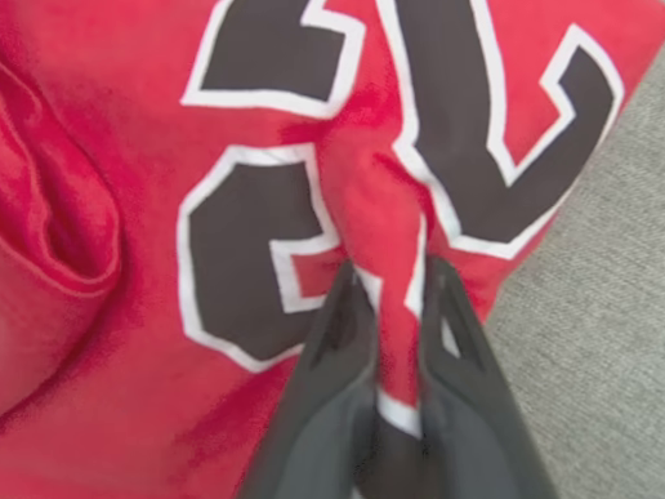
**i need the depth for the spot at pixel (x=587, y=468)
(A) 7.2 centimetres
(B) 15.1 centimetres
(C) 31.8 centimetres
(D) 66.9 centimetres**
(B) 15.1 centimetres

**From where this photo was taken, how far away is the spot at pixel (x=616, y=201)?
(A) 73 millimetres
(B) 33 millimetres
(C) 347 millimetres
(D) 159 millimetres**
(D) 159 millimetres

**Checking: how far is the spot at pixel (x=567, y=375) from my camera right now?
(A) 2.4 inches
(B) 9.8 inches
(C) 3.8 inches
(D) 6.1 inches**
(D) 6.1 inches

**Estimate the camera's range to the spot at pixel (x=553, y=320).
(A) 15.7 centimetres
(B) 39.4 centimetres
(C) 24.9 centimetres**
(A) 15.7 centimetres

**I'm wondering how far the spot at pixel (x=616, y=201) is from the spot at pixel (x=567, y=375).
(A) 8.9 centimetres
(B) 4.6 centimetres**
(B) 4.6 centimetres

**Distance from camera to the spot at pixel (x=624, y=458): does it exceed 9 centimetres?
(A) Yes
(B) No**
(A) Yes

